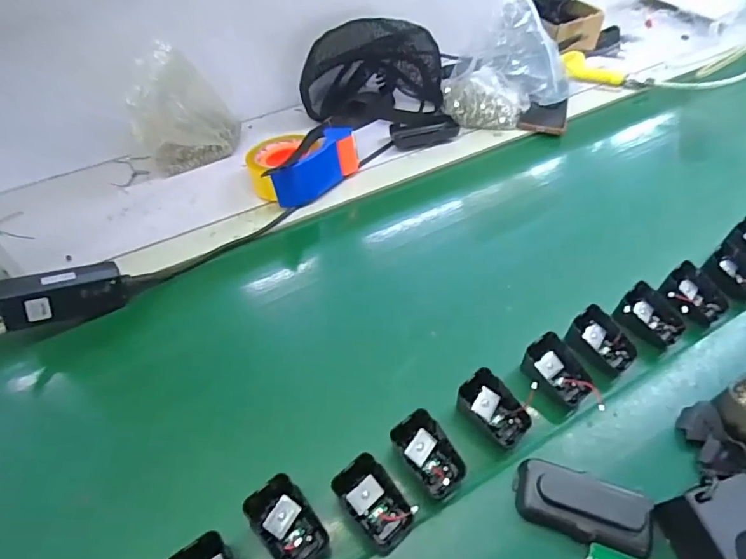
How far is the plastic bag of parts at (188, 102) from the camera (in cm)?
69.6
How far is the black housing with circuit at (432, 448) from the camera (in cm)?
41.6
